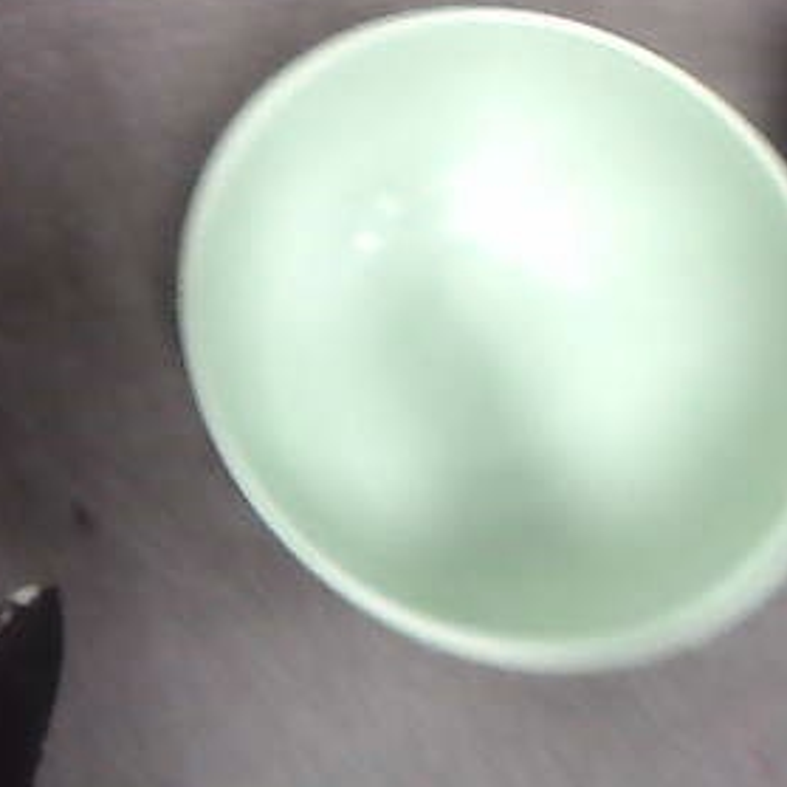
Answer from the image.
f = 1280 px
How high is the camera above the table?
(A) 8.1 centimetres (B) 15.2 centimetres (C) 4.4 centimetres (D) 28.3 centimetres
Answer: (D)
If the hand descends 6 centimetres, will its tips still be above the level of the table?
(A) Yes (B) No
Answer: (A)
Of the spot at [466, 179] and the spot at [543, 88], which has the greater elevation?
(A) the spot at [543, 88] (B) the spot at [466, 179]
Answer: (A)
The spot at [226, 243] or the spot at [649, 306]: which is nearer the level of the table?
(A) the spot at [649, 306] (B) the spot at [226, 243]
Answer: (A)
